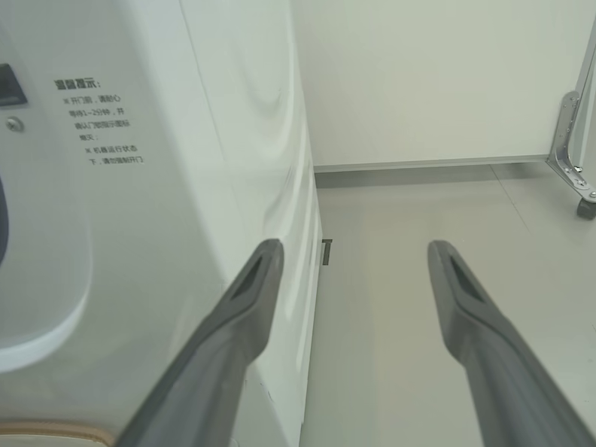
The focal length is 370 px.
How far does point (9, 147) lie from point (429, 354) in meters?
0.526

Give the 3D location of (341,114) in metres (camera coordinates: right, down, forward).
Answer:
(0.091, -0.232, 0.778)

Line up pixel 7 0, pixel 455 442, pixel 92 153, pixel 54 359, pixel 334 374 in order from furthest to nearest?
pixel 334 374 → pixel 455 442 → pixel 54 359 → pixel 92 153 → pixel 7 0

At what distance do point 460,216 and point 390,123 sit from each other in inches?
9.97

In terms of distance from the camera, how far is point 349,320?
1.970ft

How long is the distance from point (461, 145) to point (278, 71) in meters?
0.547

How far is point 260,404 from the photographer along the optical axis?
1.126ft

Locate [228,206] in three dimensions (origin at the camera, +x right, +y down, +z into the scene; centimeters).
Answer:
(-4.6, -1.2, 25.4)

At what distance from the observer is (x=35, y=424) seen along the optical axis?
385 mm

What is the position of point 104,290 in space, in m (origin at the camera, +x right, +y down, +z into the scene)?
(-0.128, 0.044, 0.261)

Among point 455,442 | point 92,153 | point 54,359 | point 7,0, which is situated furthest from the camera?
point 455,442

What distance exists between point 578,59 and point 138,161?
0.856 meters

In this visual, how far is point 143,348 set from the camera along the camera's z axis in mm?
298

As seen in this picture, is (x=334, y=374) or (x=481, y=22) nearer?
(x=334, y=374)

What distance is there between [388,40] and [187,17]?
0.587 meters

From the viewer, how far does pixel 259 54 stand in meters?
0.345

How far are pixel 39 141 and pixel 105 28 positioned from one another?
0.089 m

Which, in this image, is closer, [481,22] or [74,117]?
[74,117]

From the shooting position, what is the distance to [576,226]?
696mm

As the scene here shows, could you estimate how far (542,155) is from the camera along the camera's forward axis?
31.43 inches

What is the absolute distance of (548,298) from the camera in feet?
1.874

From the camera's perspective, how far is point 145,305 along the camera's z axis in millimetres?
268

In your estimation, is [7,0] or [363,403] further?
[363,403]
